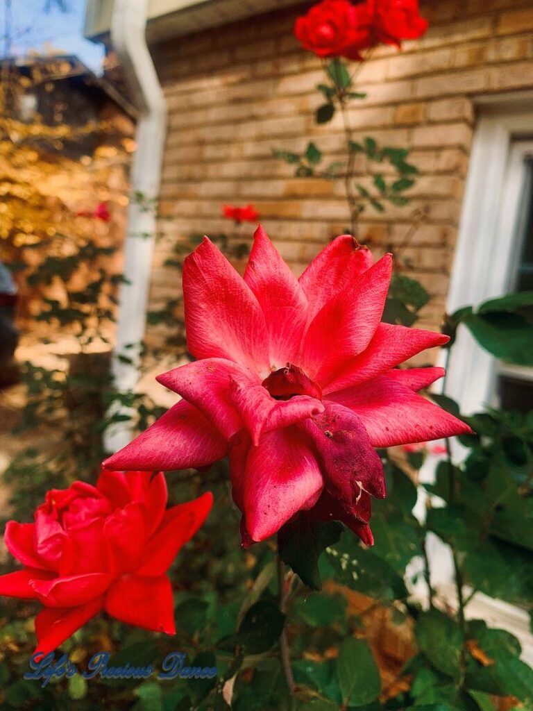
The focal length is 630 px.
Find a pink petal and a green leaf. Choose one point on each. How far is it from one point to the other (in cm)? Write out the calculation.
Pink petal: at (398, 414), depth ≈ 16.3 cm
Green leaf: at (307, 546), depth ≈ 15.9 cm
Gap in the image plane ≈ 4.0 cm
Depth gap = 16.3 - 15.9 = 0.4 cm
Straight-line distance = √(gap in the image plane² + depth gap²) = √(4.0² + 0.4²) = 4.0 cm
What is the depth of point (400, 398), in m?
0.17
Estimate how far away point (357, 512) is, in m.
0.15
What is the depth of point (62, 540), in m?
0.20
